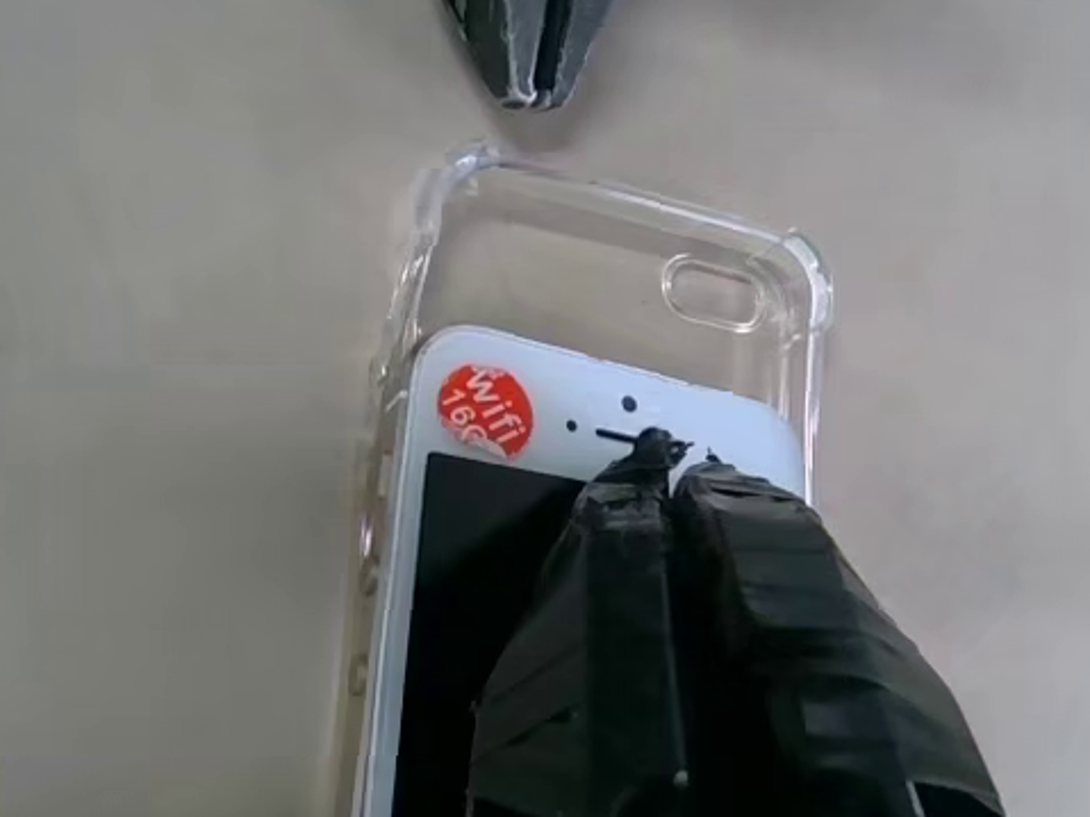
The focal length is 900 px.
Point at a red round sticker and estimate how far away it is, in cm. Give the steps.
Position in the image: (483, 403)
Endpoints: (440, 389), (534, 424)
Apparent span = sqrt((534 - 440)^2 + (424 - 389)^2) = 100 px
Real span ≈ 1.1 cm
Distance from the camera = focal length * real span / apparent span = 900 * 1.1 / 100 = 9.9 cm
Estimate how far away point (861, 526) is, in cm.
12.3
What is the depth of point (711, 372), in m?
0.120
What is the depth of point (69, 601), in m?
0.086
